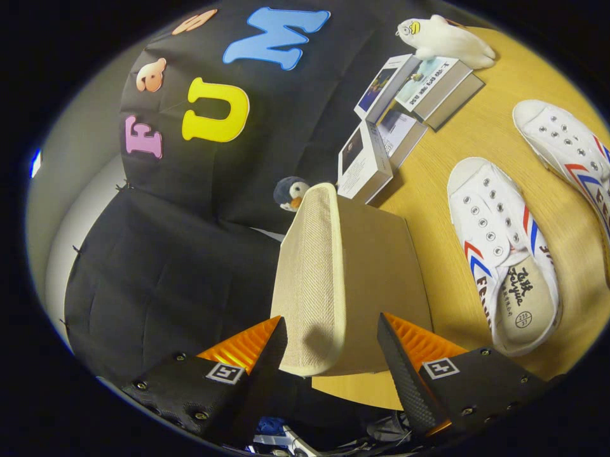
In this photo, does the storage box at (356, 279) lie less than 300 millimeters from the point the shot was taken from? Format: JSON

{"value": true}

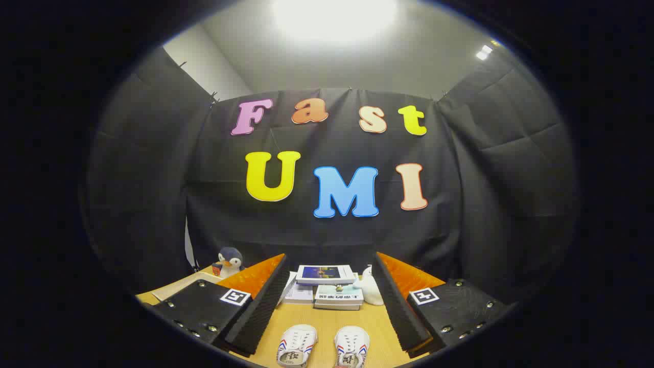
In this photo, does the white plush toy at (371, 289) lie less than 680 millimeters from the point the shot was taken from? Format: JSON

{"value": true}

